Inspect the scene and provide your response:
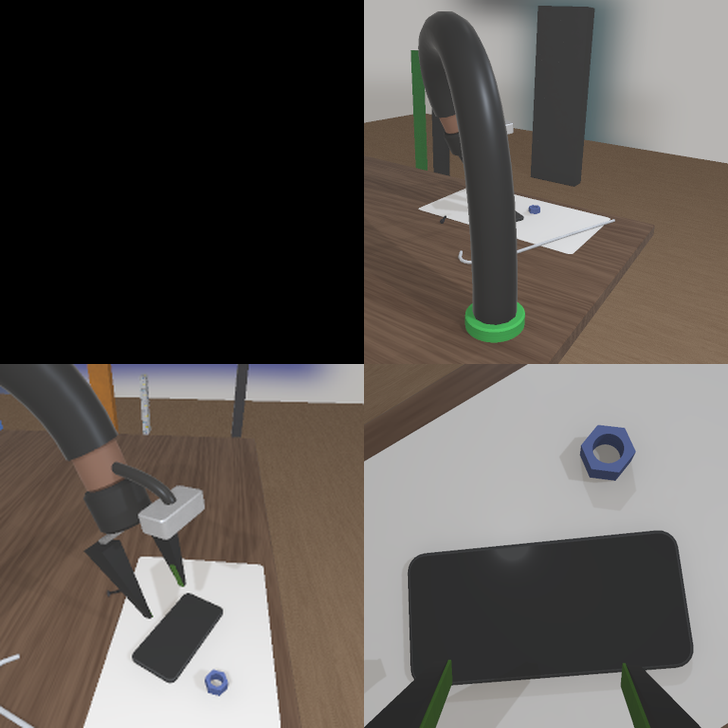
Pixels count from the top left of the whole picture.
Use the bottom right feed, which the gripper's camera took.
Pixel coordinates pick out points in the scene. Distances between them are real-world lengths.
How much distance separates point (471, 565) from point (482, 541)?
17 mm

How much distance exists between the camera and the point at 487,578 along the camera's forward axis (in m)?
0.20

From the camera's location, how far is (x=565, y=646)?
7.42 inches

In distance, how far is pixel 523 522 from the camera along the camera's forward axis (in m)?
0.21

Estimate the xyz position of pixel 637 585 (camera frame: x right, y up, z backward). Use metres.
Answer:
(0.048, -0.021, -0.192)

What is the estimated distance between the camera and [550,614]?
0.628ft

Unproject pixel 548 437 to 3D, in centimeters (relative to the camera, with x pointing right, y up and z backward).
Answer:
(0.1, 6.4, -21.6)

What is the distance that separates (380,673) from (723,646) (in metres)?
0.18

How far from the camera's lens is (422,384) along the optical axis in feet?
3.95

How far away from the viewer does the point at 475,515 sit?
8.28 inches

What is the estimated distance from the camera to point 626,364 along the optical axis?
22.2 centimetres

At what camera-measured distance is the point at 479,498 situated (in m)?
0.21

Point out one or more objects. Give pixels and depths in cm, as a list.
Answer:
- nut (610, 439): 20.7 cm
- phone (550, 608): 19.2 cm
